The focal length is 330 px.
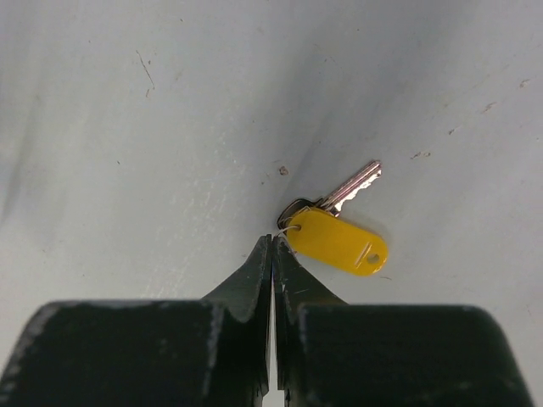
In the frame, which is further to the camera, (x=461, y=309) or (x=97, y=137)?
(x=97, y=137)

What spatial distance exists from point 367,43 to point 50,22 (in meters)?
0.13

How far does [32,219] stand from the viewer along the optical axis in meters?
0.16

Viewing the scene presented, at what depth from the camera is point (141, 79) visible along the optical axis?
0.14 meters

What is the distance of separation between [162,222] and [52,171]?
0.06 m

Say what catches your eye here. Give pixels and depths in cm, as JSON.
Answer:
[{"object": "yellow key", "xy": [338, 242], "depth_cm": 15.3}]

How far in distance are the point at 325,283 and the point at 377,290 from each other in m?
0.03

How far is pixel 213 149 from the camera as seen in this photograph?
148 millimetres

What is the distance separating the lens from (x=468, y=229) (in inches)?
6.16

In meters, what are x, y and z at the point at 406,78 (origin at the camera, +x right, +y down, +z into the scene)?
(0.053, -0.052, 0.134)

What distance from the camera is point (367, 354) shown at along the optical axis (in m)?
0.03

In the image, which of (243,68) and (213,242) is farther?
(213,242)

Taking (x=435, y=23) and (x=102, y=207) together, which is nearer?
(x=435, y=23)

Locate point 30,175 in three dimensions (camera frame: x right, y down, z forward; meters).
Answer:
(-0.116, -0.015, 0.155)

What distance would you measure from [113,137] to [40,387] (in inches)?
5.39

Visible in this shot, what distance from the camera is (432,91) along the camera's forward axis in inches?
5.33

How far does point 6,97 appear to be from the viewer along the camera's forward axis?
14.3 cm

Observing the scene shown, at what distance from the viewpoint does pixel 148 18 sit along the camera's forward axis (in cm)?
13.0
